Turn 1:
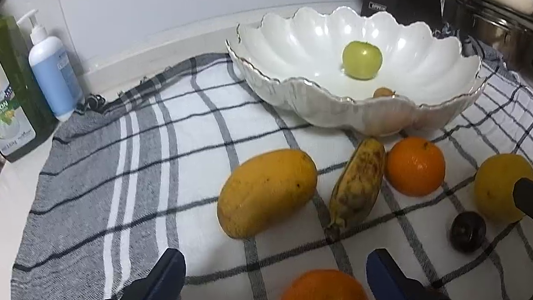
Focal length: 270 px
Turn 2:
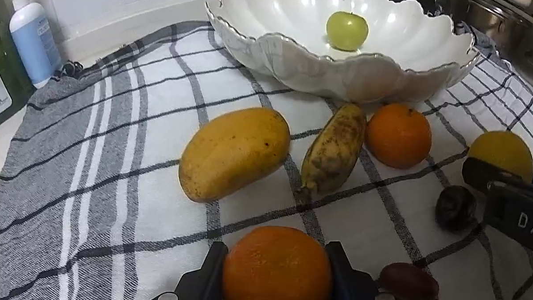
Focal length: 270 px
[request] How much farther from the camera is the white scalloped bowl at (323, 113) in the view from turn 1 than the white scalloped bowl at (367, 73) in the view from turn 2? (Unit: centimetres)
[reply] 4 cm
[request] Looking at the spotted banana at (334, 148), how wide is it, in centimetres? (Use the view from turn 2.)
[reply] 3 cm
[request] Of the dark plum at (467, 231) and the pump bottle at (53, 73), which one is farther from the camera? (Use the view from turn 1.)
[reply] the pump bottle
